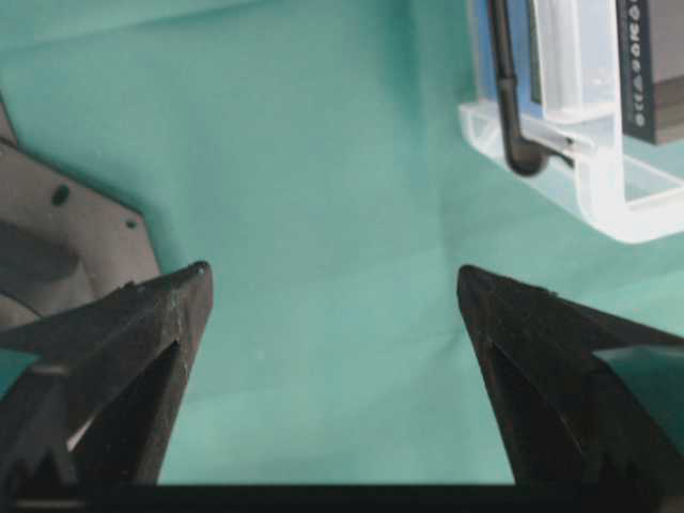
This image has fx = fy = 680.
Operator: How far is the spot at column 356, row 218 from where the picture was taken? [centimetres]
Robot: 44.2 cm
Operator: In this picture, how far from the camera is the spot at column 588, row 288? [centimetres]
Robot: 49.6 cm
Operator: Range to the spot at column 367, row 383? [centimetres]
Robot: 48.8 cm
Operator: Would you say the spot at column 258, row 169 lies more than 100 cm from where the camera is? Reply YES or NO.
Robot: NO
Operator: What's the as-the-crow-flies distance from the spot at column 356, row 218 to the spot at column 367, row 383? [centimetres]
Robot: 12.5 cm
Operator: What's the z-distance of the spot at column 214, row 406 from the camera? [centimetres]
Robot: 47.1 cm
